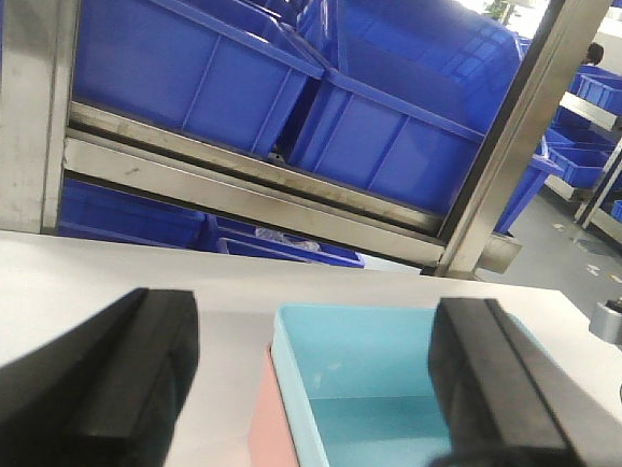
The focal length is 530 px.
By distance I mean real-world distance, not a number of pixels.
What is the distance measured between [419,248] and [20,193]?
0.596 meters

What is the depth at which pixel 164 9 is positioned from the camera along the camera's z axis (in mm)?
647

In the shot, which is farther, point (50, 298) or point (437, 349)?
point (50, 298)

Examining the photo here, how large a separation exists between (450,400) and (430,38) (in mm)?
1074

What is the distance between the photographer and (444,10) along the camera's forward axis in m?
1.098

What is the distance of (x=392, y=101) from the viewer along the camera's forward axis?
0.792 metres

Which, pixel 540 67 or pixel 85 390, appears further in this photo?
pixel 540 67

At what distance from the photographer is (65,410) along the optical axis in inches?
2.92

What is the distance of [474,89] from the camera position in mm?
995

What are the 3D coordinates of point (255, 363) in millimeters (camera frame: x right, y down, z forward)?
(-59, 139, 576)

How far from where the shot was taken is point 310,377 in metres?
0.491

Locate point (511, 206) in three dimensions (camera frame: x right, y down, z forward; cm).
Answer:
(33.2, -4.6, 88.5)

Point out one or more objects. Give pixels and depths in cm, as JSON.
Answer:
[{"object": "blue box", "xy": [385, 411], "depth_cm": 52.9}, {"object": "stainless steel shelf rack", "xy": [245, 185], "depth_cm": 75.9}, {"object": "slanted post", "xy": [514, 142], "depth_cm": 74.7}, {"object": "pink box", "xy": [269, 443], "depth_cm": 42.4}]

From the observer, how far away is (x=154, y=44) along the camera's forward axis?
0.664m

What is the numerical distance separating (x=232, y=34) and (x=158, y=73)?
0.355 feet

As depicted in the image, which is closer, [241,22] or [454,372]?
[454,372]

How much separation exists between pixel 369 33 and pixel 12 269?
2.593 feet

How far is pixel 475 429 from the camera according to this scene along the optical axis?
0.282 ft
